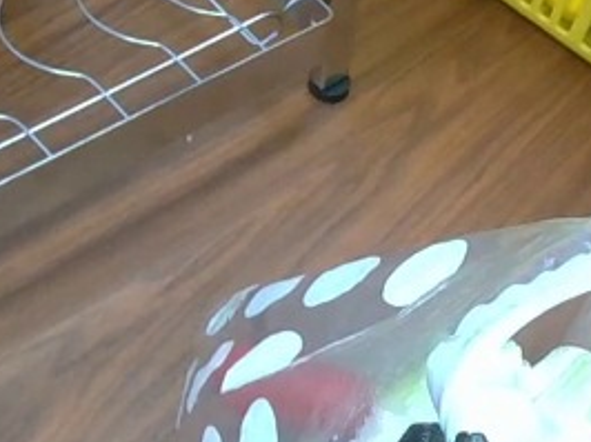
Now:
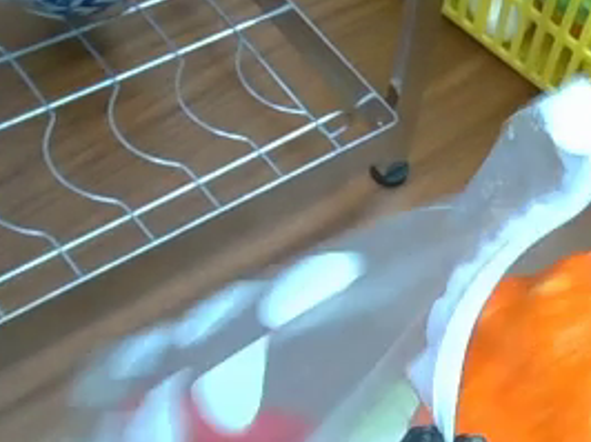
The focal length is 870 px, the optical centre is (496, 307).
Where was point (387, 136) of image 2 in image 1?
[320, 35]
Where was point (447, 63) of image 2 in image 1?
out of view
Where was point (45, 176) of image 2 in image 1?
out of view
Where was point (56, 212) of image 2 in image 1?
out of view
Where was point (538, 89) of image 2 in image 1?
out of view
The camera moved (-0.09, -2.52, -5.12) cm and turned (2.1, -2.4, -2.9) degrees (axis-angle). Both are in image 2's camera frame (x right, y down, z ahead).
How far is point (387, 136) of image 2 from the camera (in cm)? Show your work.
Same point in image 1: (320, 35)
Lens distortion: small
With the camera's turn undone = (320, 35) rotated by (-2.1, 2.4, 2.9) degrees = (372, 64)
Parallax in y = 64 - 136 = -72 px
Pixels from centre = 64 - 307 = -243 px
Depth = (focal length × move down - pixels from centre × move ahead) / parallax = (870 × (-2.52) - (-243) × (-5.12)) / (-72) = (-2192.4 - 1244.16) / (-72) = -3436.56 / (-72) = 47.7 cm
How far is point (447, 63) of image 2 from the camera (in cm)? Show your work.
Same point in image 1: out of view, so can't triangulate
Depth by eye ≈ 59.7 cm
